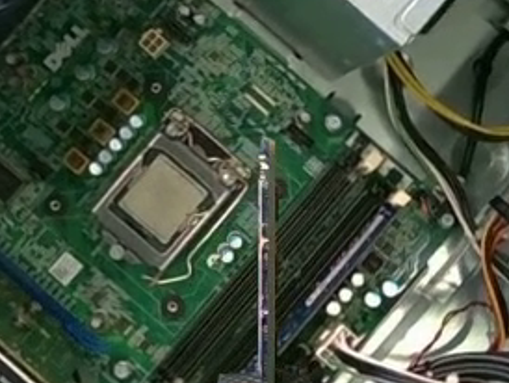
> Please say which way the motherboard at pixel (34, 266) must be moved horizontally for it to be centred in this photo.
right
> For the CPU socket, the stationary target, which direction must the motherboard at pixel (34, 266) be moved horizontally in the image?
right
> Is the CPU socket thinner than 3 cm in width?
no
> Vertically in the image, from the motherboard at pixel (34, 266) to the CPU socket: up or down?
up
